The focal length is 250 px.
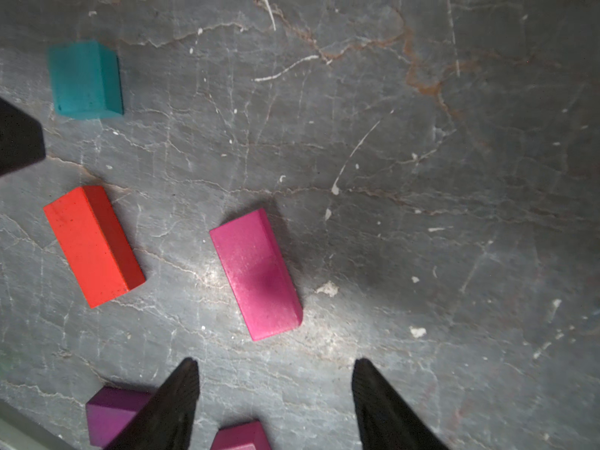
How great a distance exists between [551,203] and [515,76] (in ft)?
0.19

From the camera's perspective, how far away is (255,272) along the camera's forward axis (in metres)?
0.13

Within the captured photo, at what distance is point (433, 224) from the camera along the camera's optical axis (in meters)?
0.13

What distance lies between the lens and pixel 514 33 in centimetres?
11.9

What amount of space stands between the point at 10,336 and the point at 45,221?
0.287ft

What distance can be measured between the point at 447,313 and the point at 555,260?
0.177 ft

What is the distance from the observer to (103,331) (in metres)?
0.15

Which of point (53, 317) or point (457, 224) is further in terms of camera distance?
point (53, 317)

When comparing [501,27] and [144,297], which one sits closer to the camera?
[501,27]

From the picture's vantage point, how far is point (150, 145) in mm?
136

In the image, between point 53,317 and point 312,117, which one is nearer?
point 312,117

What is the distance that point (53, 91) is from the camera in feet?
0.39

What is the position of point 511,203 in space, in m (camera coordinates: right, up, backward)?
(0.101, 0.009, -0.130)

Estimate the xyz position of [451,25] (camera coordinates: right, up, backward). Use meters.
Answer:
(0.068, 0.084, -0.120)

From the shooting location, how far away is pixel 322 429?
154mm

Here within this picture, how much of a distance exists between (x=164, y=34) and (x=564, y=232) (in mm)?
219

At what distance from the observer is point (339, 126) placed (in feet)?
0.42

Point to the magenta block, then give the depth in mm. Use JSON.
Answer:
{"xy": [255, 272], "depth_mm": 127}
